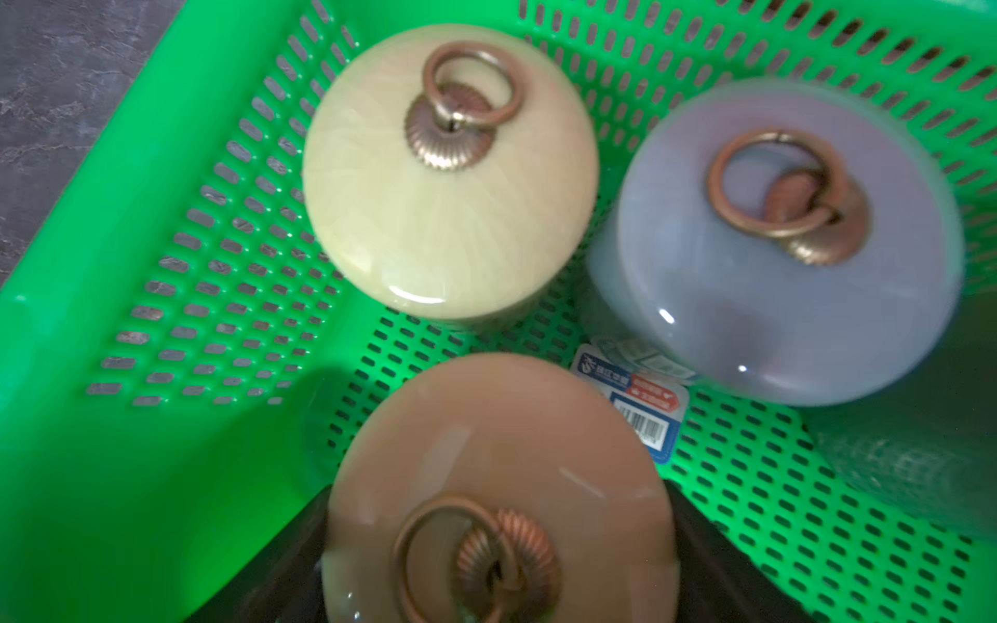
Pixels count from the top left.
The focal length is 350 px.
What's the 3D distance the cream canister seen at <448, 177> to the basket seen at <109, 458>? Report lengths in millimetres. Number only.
123

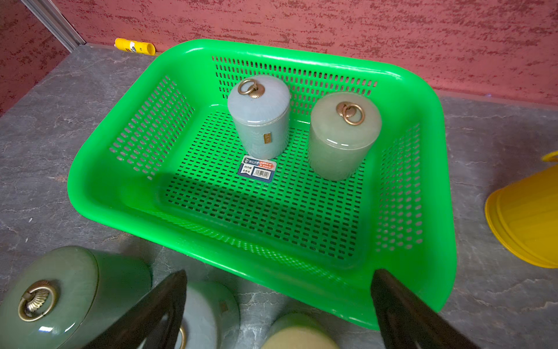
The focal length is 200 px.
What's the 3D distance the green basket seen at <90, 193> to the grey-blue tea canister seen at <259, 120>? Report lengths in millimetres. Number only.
189

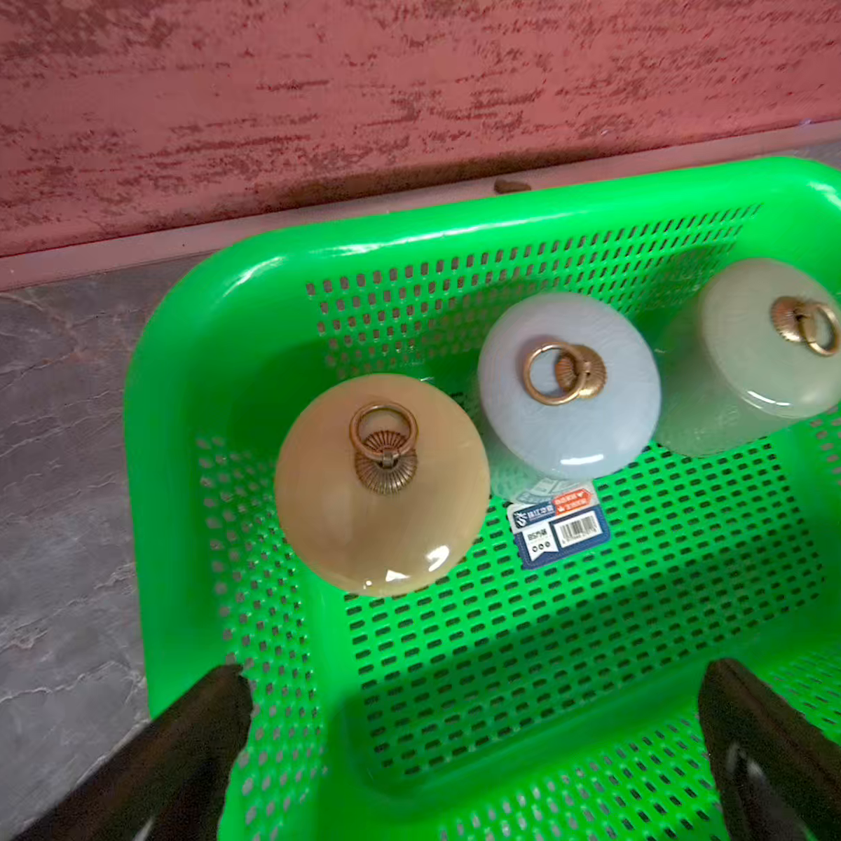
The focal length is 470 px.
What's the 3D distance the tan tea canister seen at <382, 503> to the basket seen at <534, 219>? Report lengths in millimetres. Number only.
136

